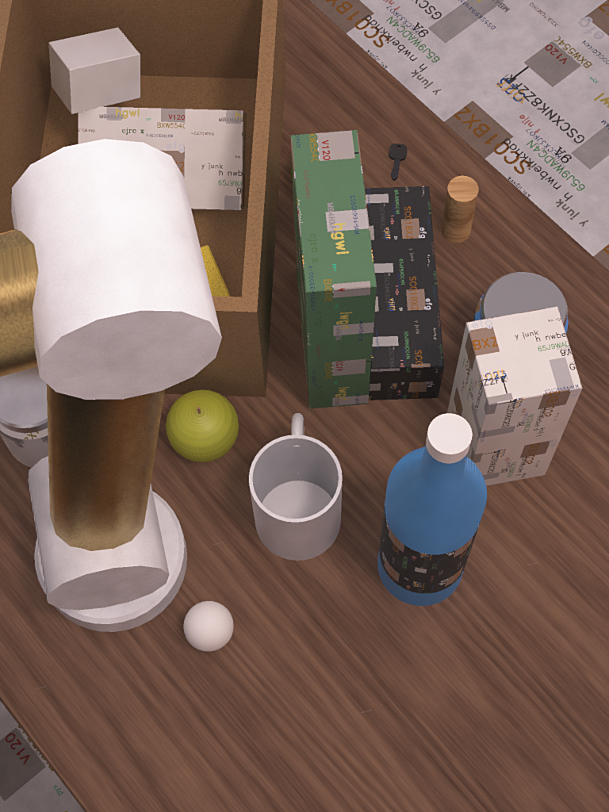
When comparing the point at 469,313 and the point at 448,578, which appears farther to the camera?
the point at 469,313

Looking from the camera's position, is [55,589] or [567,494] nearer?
[55,589]

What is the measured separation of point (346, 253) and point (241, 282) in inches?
10.38

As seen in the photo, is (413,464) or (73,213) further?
(413,464)

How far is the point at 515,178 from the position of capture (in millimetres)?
2350

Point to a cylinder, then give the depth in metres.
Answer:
(459, 208), 1.232 metres

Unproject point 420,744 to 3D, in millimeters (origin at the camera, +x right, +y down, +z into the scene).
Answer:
(98, 285, 1091)

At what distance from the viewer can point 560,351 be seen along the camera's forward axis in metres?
1.02

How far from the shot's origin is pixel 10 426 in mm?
1110

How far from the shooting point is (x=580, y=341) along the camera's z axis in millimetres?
1242

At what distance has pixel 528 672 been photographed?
43.88 inches

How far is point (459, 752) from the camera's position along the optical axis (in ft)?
3.57

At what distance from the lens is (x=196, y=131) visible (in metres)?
1.26

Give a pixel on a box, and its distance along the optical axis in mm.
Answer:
(94, 70), 1227 mm

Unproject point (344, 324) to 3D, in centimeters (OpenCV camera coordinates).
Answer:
(3.3, -6.7, 106.7)

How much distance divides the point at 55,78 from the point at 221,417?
0.38 metres

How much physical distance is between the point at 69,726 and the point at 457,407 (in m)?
0.43

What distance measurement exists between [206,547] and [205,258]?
0.922 feet

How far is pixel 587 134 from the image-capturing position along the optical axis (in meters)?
2.39
